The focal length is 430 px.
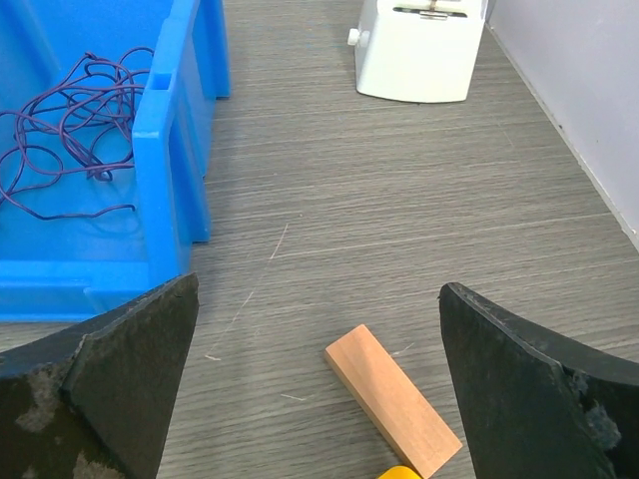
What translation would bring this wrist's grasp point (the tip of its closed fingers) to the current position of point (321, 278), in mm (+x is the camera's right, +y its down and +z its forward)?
(3, 6, 109)

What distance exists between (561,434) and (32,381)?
0.287ft

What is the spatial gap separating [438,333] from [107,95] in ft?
0.94

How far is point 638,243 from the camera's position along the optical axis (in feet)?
0.95

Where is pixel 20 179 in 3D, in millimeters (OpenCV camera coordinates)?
(-194, -39, 280)

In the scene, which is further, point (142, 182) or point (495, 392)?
point (142, 182)

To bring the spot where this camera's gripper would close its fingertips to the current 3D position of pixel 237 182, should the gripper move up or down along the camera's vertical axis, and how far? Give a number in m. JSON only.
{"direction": "up", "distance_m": 0.057}

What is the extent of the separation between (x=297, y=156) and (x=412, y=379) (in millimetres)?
173

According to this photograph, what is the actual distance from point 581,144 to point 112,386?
42.0cm

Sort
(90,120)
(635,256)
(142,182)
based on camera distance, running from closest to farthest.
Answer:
(142,182)
(635,256)
(90,120)

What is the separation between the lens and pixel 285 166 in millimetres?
307

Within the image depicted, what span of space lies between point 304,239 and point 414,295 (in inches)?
3.00

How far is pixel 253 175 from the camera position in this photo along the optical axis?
30.1 centimetres

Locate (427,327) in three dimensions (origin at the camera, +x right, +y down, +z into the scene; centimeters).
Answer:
(6.2, 5.0, 24.5)

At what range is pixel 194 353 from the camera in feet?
0.75

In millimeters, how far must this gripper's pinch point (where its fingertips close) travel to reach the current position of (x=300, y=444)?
100

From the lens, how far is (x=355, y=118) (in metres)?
0.34

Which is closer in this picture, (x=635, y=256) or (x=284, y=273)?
(x=284, y=273)

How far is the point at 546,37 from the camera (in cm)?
41.7

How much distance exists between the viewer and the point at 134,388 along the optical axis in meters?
0.10

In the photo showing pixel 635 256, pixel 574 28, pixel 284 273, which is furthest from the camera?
pixel 574 28

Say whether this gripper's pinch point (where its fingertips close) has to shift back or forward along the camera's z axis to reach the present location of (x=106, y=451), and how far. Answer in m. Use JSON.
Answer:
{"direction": "back", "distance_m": 0.060}

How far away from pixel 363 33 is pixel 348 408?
0.943 feet

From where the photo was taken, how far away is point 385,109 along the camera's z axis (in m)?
0.35

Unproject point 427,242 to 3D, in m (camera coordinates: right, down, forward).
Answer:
(0.070, 0.002, 0.278)

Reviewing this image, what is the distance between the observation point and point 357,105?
351 millimetres

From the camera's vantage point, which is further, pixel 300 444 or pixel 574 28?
pixel 574 28
